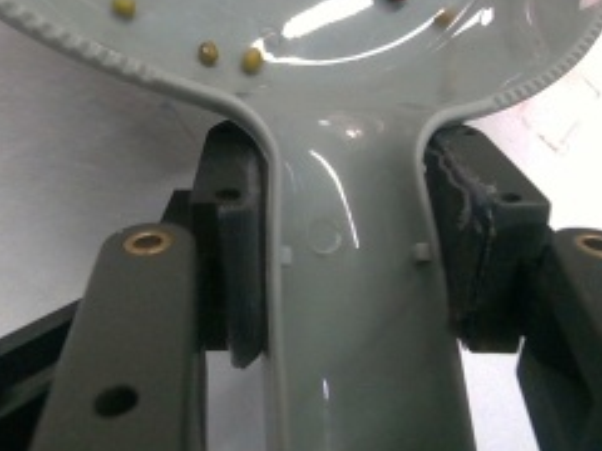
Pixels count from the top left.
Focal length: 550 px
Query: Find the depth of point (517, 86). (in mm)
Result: 103 millimeters
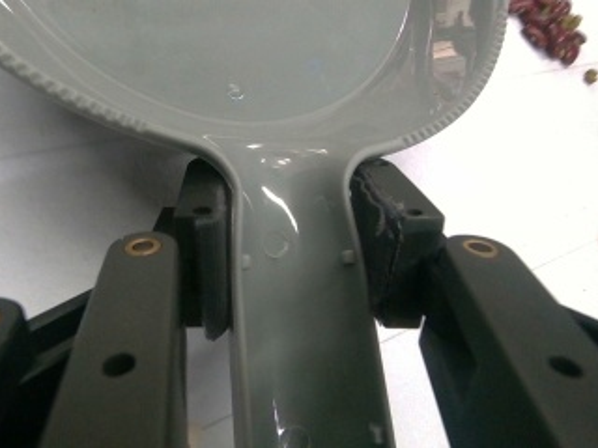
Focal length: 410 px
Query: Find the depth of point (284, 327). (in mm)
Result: 85 millimeters
